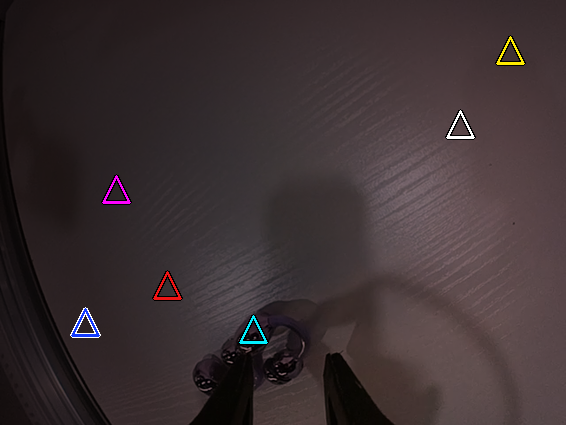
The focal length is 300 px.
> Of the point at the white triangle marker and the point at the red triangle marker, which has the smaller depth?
The point at the white triangle marker
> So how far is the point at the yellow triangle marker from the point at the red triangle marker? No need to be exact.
18 centimetres
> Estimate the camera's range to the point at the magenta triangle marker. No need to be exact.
14 centimetres
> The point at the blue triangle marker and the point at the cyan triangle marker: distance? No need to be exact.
12 centimetres
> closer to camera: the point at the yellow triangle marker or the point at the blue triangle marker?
The point at the yellow triangle marker
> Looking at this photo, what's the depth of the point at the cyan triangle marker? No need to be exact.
10 centimetres
